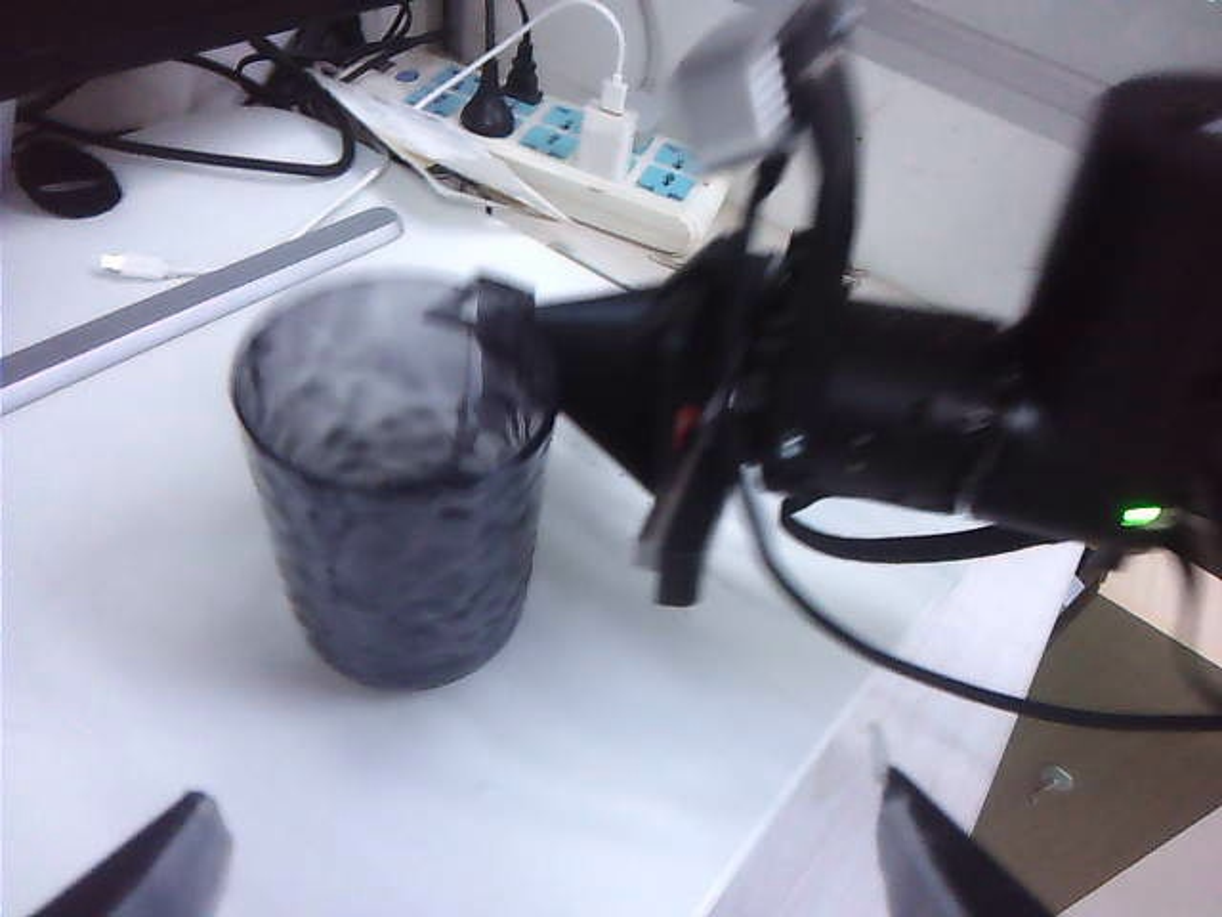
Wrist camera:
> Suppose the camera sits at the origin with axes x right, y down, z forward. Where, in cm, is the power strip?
-3.9, -19.3, 57.3
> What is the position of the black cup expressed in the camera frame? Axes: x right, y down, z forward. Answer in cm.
-5.4, 1.1, 19.7
